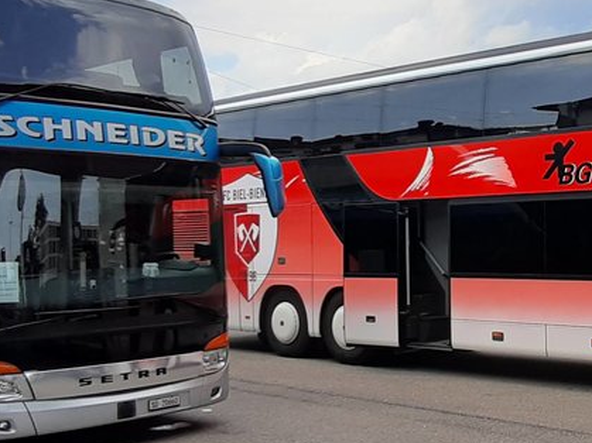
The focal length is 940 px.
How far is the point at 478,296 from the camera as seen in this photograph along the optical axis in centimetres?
1223

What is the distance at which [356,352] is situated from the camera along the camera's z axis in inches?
565

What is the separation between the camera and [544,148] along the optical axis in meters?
11.4

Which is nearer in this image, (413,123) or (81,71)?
(81,71)

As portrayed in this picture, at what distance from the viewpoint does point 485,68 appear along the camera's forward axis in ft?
40.1

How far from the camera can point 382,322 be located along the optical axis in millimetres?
13629

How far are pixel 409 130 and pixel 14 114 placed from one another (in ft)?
21.5

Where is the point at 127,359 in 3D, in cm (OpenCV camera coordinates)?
(-142, 120, 845)

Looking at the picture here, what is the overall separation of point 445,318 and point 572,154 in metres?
3.26

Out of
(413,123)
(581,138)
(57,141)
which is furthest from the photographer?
(413,123)

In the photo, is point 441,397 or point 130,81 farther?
point 441,397

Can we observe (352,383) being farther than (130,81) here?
Yes

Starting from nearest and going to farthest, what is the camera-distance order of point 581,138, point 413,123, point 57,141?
point 57,141 < point 581,138 < point 413,123

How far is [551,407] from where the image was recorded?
9.96 m

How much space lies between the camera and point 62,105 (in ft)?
26.9

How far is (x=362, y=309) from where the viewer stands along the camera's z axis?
13930 millimetres

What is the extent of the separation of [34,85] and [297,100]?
7621 millimetres

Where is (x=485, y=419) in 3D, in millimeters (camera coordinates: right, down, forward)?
(1937, 2035, 9368)

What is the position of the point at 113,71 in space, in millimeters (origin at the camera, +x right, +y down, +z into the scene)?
(-1534, -1298, 8663)

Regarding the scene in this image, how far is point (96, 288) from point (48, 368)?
2.51 feet

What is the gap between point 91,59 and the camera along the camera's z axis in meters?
8.54

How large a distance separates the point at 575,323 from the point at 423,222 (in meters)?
3.01

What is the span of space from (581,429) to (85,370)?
4521mm
